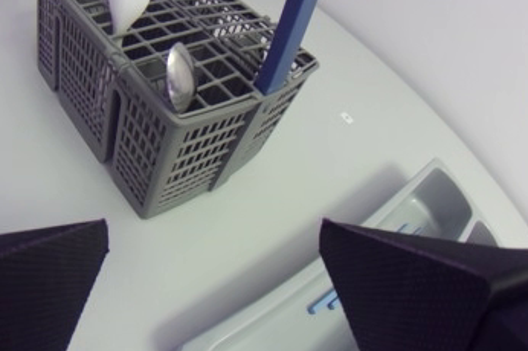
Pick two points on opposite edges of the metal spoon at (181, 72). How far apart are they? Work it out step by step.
Real size ≈ 3.5 cm
Edge pixels: (181, 43), (181, 112)
Size in pixels = 112 - 43 = 69 px
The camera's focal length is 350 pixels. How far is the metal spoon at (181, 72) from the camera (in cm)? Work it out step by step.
Distance from the camera = focal length × real size / size in pixels = 350 × 3.5 / 69 = 17.8 cm
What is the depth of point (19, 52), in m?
0.334
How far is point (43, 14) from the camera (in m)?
0.269
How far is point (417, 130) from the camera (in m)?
0.498
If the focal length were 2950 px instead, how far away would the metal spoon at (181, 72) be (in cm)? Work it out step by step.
Distance from the camera = focal length × real size / size in pixels = 2950 × 3.5 / 69 = 149.6 cm
